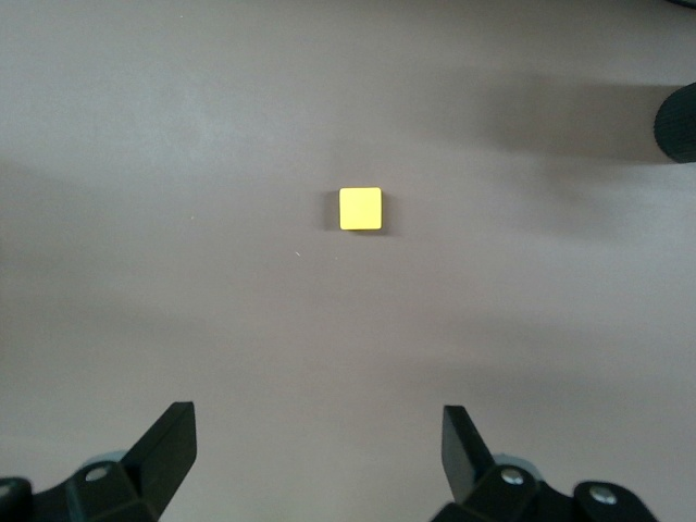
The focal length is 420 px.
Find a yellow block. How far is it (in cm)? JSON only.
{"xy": [361, 203], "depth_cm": 50.6}
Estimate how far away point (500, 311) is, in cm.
56.9
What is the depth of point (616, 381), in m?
0.576
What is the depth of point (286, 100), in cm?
54.3
